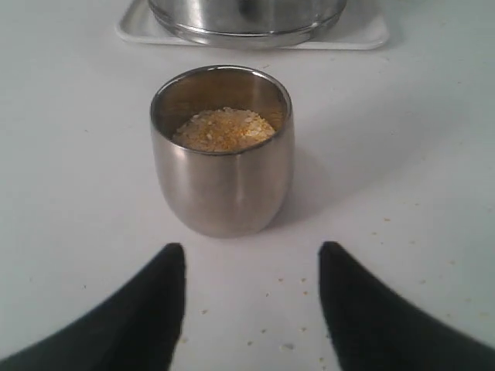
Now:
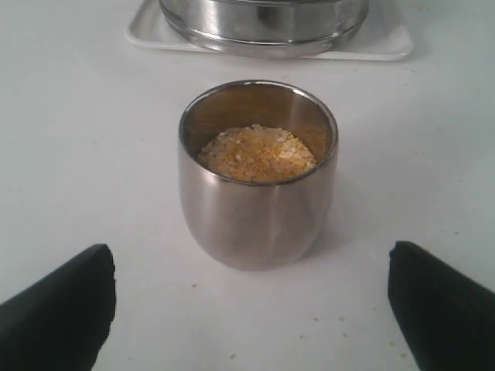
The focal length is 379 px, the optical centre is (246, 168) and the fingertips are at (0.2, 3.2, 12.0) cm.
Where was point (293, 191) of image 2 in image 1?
[251, 160]
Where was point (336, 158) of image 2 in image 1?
[291, 131]
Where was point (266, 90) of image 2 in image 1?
[231, 75]
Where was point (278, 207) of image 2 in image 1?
[239, 175]
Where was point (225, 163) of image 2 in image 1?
[197, 142]
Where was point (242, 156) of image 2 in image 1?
[212, 135]
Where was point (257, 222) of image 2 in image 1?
[222, 189]
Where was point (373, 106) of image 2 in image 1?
[346, 92]
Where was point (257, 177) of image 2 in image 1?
[220, 150]
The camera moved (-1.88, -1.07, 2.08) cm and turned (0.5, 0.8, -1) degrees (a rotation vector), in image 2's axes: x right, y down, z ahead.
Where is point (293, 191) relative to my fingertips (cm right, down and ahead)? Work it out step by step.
In image 1: (251, 160)
Lens distortion: small
Without the rotation = (251, 160) rotated by (-0.5, -0.8, 1) degrees = (246, 163)
Shift in x = 246 - 293 = -47 px
Pixels from centre = 246 - 246 = 0 px
Depth = (focal length · move right - pixels from centre · move ahead) / shift = (379 · (-1.88) - 0 · 2.08) / (-47) = (-712.52 - 0) / (-47) = -712.52 / (-47) = 15.2 cm
Right of the camera = (x - centre x) · depth / focal length = (293 - 246) · 15.2 / 379 = 1.9 cm
Down from the camera = (y - centre y) · depth / focal length = (191 - 168) · 15.2 / 379 = 0.9 cm
Offset = (right, down, depth) - fingertips = (1.9, 0.9, 15.2) - (0.2, 3.2, 12.0) = (1.7, -2.3, 3.2) cm
Would closing now pinch that exact spot? no
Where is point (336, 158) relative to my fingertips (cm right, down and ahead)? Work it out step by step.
In image 1: (291, 131)
Lens distortion: small
Without the rotation = (291, 131) rotated by (-0.5, -0.8, 1) degrees = (286, 135)
Shift in x = 286 - 336 = -50 px
Pixels from centre = 286 - 246 = 40 px
Depth = (focal length · move right - pixels from centre · move ahead) / shift = (379 · (-1.88) - 40 · 2.08) / (-50) = (-712.52 - 83.2) / (-50) = -795.72 / (-50) = 15.9 cm
Right of the camera = (x - centre x) · depth / focal length = (336 - 246) · 15.9 / 379 = 3.8 cm
Down from the camera = (y - centre y) · depth / focal length = (158 - 168) · 15.9 / 379 = -0.4 cm
Offset = (right, down, depth) - fingertips = (3.8, -0.4, 15.9) - (0.2, 3.2, 12.0) = (3.6, -3.6, 3.9) cm
Would closing now pinch that exact spot? no
